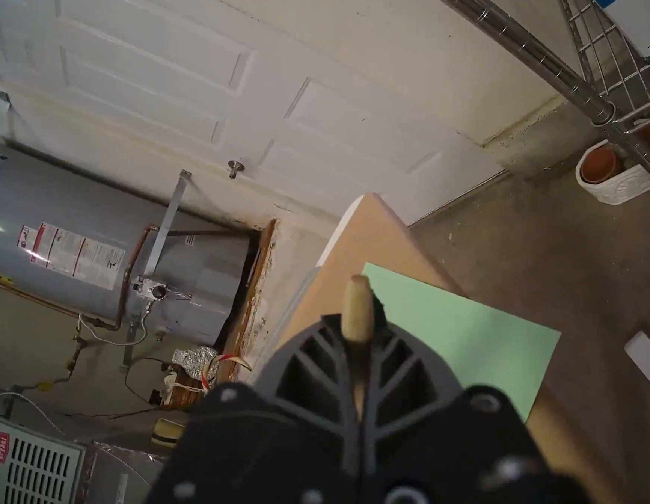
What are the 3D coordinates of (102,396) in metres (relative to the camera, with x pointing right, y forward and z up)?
(-1.197, 1.907, -0.784)

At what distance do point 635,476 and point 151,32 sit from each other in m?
1.658

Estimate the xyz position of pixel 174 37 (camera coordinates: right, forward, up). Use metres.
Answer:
(-0.455, 1.007, 0.629)

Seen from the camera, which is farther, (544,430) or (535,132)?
(535,132)

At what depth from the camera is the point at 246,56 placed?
102.0 cm

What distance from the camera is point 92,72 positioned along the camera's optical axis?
1.201m

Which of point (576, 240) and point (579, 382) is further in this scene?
point (576, 240)

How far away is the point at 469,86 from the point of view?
0.917 metres

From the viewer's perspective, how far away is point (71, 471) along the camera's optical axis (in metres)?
1.197

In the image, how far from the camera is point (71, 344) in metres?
1.883

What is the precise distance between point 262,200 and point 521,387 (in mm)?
1663

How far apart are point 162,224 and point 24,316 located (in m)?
1.017

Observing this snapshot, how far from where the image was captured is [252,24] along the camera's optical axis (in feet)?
2.981

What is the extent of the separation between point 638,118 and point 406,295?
0.326 meters

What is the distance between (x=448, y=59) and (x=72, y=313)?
191.8cm

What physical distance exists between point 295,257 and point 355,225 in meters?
1.430

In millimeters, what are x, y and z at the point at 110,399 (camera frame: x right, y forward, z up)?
(-1161, 1921, -801)

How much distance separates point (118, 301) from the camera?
1.643m

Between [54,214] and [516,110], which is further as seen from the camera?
[54,214]

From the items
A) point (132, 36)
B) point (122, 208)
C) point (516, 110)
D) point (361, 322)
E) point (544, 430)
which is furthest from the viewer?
point (122, 208)

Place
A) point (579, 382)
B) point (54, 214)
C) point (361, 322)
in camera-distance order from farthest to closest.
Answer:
point (54, 214)
point (579, 382)
point (361, 322)

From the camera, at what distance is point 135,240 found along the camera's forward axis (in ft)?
5.396

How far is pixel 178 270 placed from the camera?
5.487 feet
